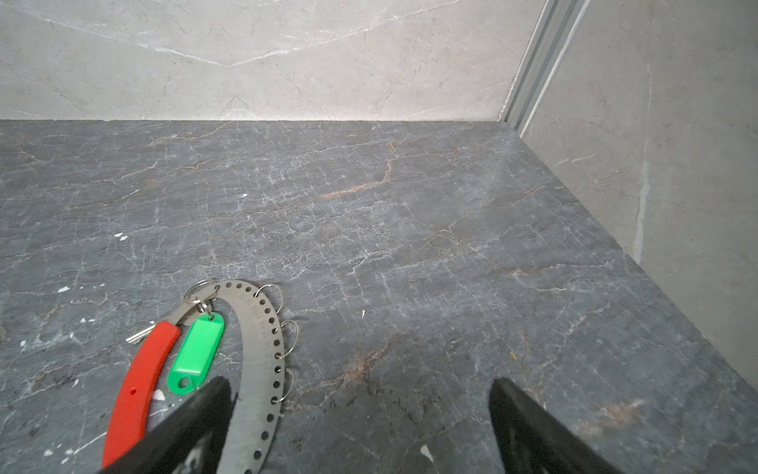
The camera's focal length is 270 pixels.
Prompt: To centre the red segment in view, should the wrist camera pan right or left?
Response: left

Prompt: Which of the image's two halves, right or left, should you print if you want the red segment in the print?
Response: left

